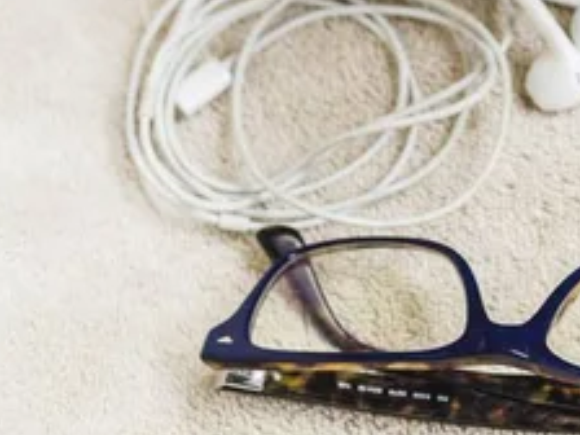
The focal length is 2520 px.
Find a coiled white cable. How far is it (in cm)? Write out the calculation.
Location: (345, 148)
Endpoints: (128, 133), (506, 34)
Apparent span = √((506 - 128)² + (133 - 34)²) = 391 px
Actual span ≈ 9.5 cm
Distance from the camera = focal length · actual span / apparent span = 2520 · 9.5 / 391 = 61.2 cm
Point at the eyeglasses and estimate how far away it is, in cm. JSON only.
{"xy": [519, 368], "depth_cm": 56.3}
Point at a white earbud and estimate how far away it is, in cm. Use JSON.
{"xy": [557, 60], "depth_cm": 60.2}
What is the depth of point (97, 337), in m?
0.580
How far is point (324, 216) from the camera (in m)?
0.598
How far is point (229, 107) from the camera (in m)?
0.619
